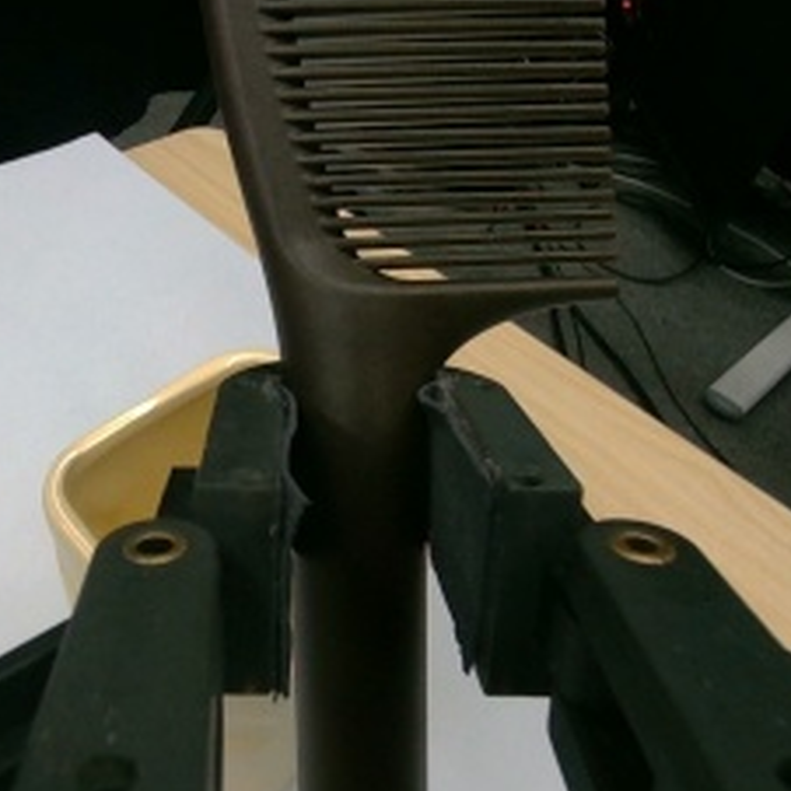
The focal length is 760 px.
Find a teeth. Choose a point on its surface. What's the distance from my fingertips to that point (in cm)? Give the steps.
Where the fingertips would meet: pixel (352, 428), depth ≈ 11.2 cm
Teeth: pixel (439, 71), depth ≈ 9.5 cm
Forward = object depth − fingertip depth = 9.5 − 11.2 = -1.7 cm
Right of the fingertips ≈ 0.9 cm
Down from the fingertips ≈ -4.5 cm
Total distance = √(forward² + right² + down²) = √((-1.7)² + 0.9² + (-4.5)²) = 4.9 cm
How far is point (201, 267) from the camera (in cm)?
42.3
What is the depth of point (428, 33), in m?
0.094
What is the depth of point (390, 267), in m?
0.096
